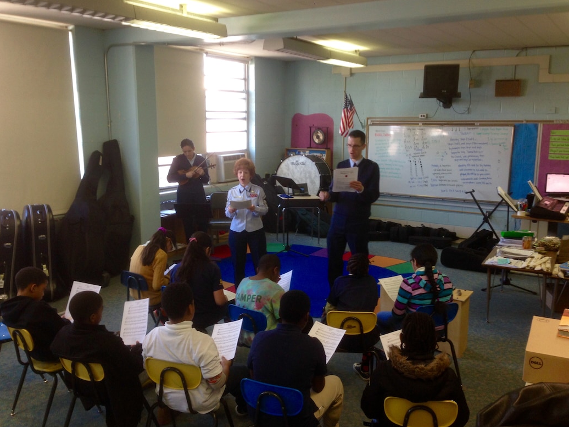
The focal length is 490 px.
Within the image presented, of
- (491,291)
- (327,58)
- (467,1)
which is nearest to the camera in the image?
(467,1)

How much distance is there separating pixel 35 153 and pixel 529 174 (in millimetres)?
6246

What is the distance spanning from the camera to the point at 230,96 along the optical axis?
7.82 metres

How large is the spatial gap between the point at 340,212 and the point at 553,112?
4041 mm

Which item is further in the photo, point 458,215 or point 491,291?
point 458,215

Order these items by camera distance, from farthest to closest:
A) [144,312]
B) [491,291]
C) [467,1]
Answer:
[491,291]
[467,1]
[144,312]

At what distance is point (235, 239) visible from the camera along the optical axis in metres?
4.49

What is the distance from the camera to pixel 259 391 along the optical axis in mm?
2108

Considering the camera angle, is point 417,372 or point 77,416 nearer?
point 417,372

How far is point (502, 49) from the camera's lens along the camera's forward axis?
6.69 metres

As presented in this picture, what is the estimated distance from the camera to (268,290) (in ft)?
9.81

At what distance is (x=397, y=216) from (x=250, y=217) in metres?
4.12

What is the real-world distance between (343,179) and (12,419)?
294 cm

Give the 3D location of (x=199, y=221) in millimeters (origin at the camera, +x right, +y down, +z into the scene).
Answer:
(-1055, 102, 6076)

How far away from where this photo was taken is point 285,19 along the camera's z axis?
4499mm

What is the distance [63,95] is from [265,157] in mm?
3718

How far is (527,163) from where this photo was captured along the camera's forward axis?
6.76 m

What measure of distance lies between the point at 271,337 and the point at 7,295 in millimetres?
3394

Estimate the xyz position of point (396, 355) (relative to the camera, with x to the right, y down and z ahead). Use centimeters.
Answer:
(47, 59, 203)

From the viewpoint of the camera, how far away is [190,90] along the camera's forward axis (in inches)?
274

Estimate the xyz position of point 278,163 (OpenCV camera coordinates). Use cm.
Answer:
(-10, -89, 868)

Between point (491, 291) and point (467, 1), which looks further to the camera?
point (491, 291)

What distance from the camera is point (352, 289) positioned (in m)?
3.18
